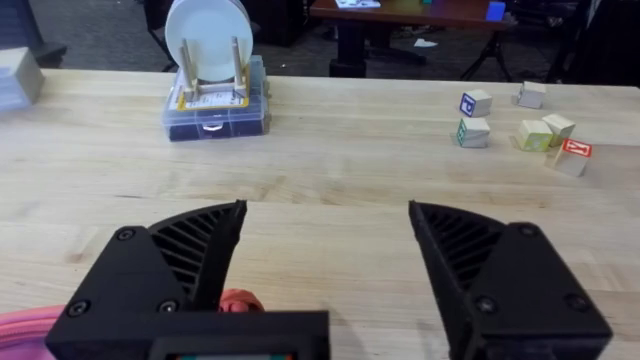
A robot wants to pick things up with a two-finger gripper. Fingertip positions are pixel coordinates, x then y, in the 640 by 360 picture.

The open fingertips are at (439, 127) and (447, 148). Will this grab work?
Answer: No

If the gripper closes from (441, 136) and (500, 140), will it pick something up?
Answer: Yes

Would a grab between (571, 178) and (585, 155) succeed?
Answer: Yes

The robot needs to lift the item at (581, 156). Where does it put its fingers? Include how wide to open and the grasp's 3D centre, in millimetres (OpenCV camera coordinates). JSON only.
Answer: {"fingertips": [[545, 154], [592, 171]], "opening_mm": 53, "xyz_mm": [300, -15, 449]}

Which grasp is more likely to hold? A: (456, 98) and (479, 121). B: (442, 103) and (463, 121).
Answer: A

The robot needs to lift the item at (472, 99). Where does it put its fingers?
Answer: [[453, 103], [496, 113]]

